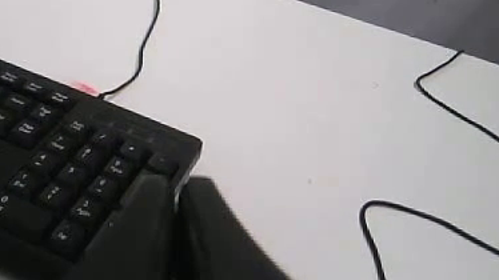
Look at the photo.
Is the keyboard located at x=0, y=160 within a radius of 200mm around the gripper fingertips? No.
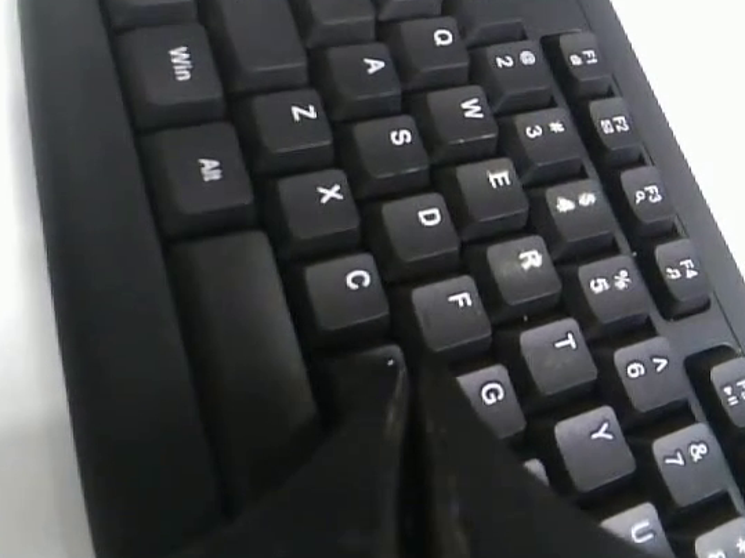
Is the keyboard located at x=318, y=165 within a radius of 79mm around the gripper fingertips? Yes.
